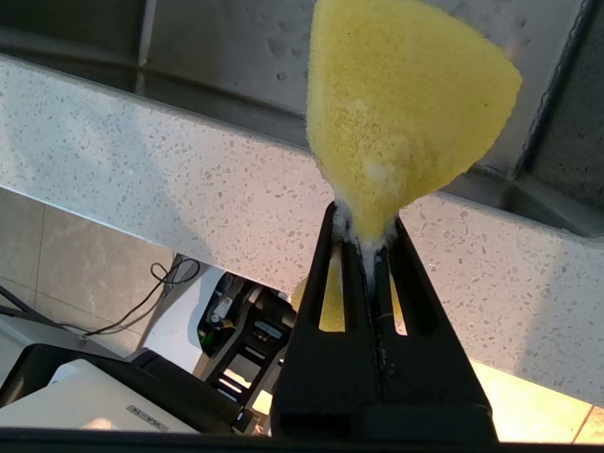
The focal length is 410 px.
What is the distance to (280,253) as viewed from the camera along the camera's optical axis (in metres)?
0.29

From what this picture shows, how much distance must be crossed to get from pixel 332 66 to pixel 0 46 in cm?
39.2

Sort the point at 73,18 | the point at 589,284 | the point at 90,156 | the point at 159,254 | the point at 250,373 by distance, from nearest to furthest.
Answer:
the point at 589,284, the point at 90,156, the point at 73,18, the point at 250,373, the point at 159,254

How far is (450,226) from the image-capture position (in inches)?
10.24

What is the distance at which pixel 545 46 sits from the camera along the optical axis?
0.41 meters

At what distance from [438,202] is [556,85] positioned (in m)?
0.26

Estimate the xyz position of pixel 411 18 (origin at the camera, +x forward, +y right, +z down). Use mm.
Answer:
(92, 25, -48)

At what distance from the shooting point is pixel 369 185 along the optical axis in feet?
0.31

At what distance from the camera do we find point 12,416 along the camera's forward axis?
0.30 m

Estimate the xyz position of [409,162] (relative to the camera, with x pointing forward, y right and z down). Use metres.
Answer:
(0.093, 0.025, -0.015)

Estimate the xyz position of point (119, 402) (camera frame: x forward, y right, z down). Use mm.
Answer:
(371, -165, 160)

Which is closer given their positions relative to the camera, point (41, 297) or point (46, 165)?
point (46, 165)

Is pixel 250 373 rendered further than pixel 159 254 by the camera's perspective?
No

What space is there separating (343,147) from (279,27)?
44.1cm

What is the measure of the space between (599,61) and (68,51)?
1.659ft

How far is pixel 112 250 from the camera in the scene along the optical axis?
1.43 meters

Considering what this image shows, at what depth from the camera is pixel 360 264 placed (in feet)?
0.33

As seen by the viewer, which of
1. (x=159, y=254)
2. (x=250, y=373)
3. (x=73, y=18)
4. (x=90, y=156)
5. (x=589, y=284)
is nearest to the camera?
(x=589, y=284)

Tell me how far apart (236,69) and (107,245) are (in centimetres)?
113.6

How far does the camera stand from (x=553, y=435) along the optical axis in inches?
45.26

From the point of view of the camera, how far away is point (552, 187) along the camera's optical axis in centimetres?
35.1

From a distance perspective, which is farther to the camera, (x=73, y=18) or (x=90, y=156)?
(x=73, y=18)

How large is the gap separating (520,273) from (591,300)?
0.05 m
